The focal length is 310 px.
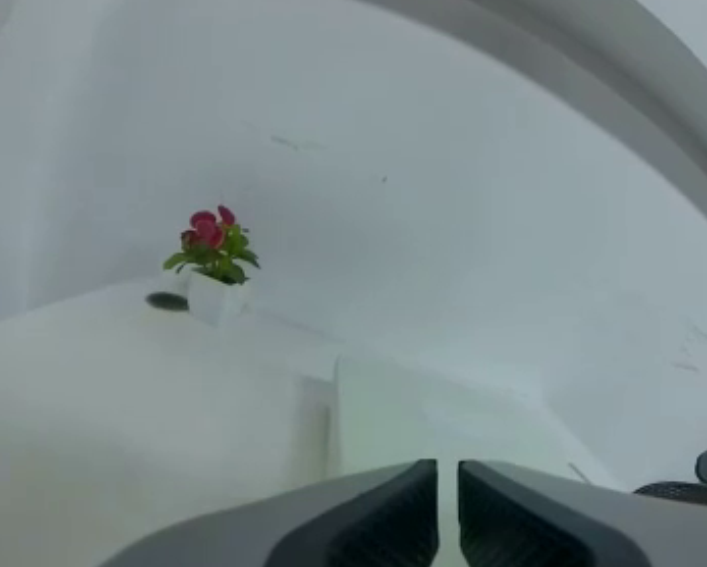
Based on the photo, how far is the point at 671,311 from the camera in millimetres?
478

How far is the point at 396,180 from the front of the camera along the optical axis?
51.1cm

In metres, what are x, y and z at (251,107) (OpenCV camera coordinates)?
(-0.188, -0.302, 0.519)

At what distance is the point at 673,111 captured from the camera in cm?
40.6

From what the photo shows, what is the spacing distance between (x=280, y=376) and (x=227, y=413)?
0.103 m

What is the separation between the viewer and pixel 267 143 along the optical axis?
1.719 ft

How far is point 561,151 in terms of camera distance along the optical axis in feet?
1.552

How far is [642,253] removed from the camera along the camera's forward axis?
18.66 inches

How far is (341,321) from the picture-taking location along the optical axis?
55.0cm

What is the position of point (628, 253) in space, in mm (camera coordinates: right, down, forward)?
(567, -79, 478)

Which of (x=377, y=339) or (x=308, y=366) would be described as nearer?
(x=308, y=366)

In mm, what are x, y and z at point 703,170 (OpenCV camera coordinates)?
(824, -323, 424)

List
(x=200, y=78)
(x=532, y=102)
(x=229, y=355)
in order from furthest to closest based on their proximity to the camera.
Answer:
(x=200, y=78)
(x=532, y=102)
(x=229, y=355)

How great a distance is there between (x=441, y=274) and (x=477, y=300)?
0.086 meters

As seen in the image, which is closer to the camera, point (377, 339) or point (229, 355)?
point (229, 355)

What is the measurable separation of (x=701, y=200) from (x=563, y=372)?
1.914 ft

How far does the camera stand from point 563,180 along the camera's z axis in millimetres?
479

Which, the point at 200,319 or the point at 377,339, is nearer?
the point at 200,319

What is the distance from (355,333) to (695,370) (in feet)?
3.079

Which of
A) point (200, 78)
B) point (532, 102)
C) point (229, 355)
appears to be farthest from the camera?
point (200, 78)

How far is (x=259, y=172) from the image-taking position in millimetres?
531

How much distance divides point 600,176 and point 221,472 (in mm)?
752

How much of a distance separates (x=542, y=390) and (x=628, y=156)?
0.548m
